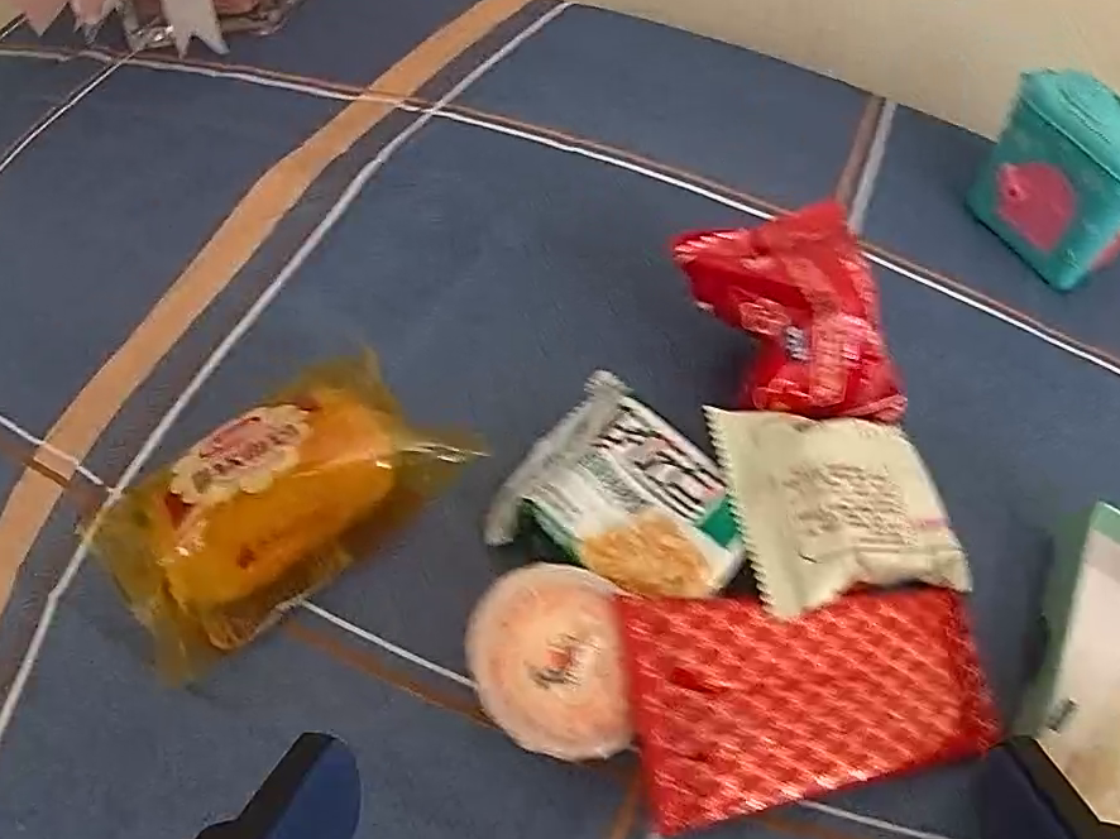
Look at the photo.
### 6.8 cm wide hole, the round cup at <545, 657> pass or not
Yes.

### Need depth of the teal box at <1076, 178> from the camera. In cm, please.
29.1 cm.

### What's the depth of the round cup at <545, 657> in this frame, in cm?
18.0 cm.

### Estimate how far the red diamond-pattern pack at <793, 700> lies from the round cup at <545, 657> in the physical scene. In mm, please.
65 mm.

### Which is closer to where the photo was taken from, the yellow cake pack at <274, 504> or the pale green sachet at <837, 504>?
The yellow cake pack.

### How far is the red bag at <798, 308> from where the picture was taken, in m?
0.236 m.

